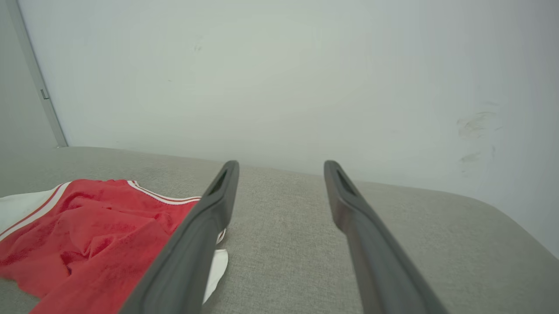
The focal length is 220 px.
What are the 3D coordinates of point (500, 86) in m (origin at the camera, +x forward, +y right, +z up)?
(0.481, 0.527, 0.165)

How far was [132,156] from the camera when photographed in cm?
49.9

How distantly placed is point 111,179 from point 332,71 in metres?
0.524

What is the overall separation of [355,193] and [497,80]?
0.654 metres

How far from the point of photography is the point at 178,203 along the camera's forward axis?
0.325 metres

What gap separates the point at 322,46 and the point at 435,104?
0.316 m

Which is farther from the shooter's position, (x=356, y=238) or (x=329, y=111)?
(x=329, y=111)

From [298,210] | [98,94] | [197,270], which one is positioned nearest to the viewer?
[197,270]

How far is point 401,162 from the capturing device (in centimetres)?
59.0

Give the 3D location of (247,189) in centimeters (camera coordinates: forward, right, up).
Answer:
(38.2, -5.7, -6.0)

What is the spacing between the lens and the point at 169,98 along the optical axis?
65.1 cm

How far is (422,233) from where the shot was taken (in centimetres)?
30.7

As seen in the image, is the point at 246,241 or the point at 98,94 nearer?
the point at 246,241

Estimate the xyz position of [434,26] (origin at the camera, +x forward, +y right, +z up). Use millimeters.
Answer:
(464, 350, 292)

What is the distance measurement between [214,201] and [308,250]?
0.704ft

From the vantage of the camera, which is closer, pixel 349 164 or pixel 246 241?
pixel 246 241

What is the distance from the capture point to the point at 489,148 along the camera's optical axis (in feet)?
1.756

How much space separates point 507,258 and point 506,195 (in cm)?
44.7

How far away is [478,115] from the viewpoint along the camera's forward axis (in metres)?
0.512

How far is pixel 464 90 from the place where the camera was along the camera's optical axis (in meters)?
0.499

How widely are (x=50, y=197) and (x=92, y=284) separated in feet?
0.826

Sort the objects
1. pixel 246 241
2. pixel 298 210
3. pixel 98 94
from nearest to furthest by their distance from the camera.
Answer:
pixel 246 241
pixel 298 210
pixel 98 94

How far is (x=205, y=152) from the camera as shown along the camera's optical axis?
2.289ft
